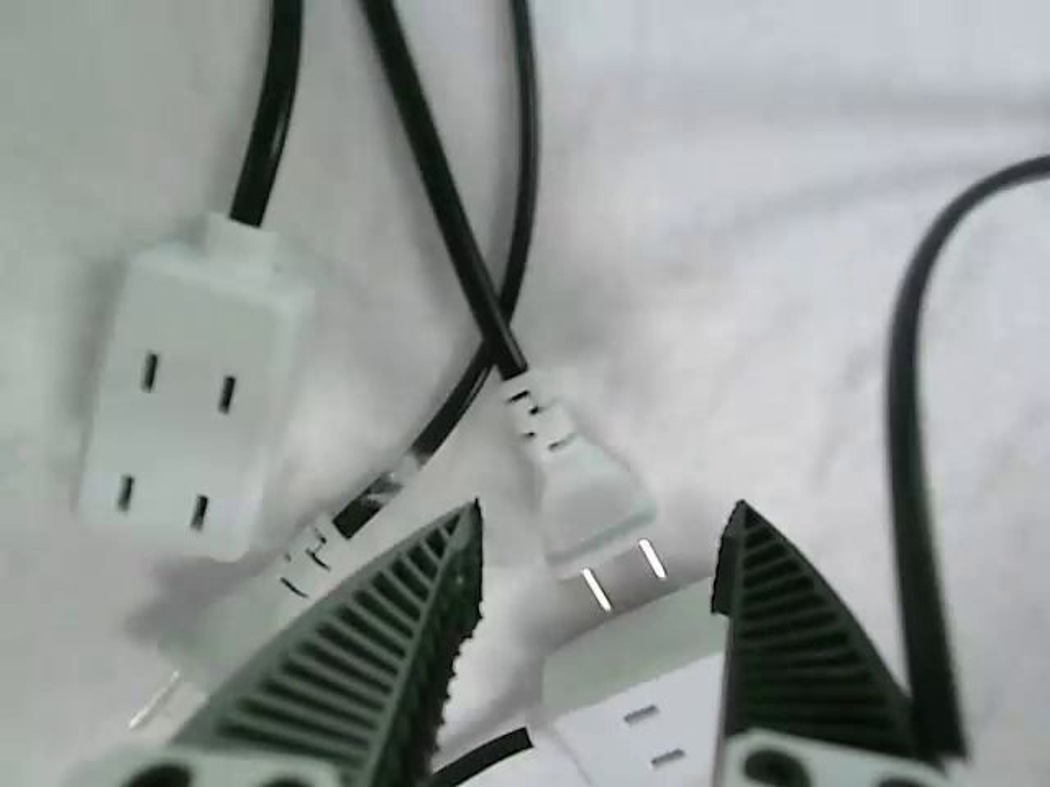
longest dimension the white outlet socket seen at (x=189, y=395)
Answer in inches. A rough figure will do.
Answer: 2 inches.
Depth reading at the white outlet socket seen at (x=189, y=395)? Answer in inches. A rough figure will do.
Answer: 5 inches.
